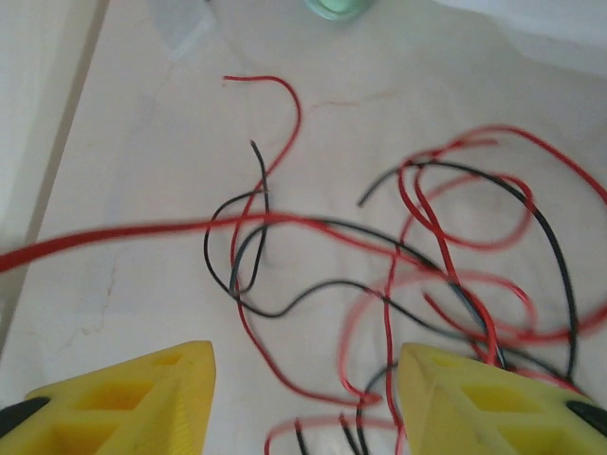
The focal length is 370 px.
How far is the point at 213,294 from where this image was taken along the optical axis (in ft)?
1.057

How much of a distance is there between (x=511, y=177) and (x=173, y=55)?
37.6 centimetres

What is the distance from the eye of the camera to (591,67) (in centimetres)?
20.5

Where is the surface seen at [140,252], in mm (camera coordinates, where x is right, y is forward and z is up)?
(-167, 386, -26)

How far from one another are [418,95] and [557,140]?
9.1cm

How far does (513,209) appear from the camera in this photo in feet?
0.702

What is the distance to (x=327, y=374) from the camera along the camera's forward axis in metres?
0.254

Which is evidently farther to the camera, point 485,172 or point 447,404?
point 485,172

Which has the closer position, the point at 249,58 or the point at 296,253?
the point at 296,253

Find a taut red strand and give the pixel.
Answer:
[114, 235]

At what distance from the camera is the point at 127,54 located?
1.562ft

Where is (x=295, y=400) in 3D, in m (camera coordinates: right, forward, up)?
(-0.004, 0.263, -0.123)

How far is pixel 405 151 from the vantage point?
0.255 metres

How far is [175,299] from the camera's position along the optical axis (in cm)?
34.6

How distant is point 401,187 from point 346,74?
4.20 inches

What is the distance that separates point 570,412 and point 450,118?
215 mm

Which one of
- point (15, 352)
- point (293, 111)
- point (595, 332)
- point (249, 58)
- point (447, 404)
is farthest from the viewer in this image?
point (15, 352)

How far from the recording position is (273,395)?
0.273 meters
